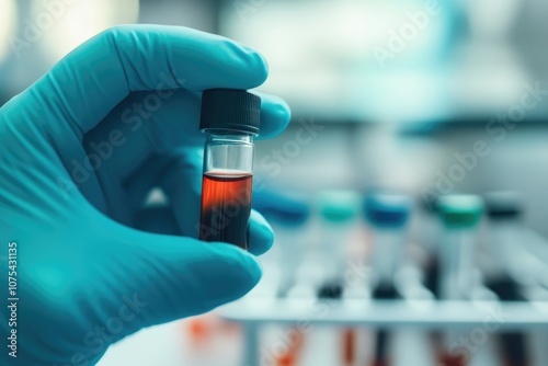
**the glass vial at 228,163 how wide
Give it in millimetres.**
15

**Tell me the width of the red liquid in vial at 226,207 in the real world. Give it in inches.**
0.6

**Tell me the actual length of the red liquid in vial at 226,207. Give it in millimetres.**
22

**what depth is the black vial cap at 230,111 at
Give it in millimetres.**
233

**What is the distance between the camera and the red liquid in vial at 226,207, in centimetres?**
24.1

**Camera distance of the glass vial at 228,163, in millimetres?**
249

